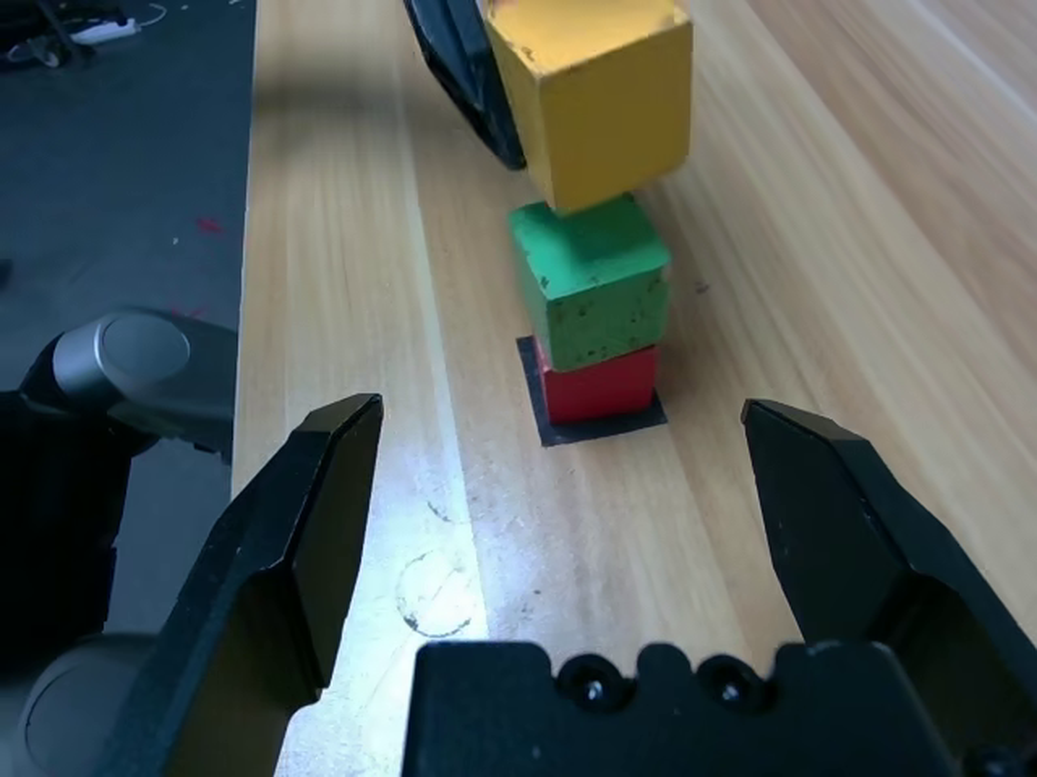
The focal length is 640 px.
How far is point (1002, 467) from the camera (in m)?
0.216
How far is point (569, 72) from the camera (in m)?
0.151
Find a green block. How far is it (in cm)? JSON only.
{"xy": [592, 266], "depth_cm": 19.2}
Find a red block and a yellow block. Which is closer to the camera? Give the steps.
Red block: pixel (613, 387), depth ≈ 23.6 cm
Yellow block: pixel (595, 72), depth ≈ 15.2 cm
Compare the depths: 15.2 < 23.6
Closer to the camera: yellow block
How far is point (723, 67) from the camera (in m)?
0.363
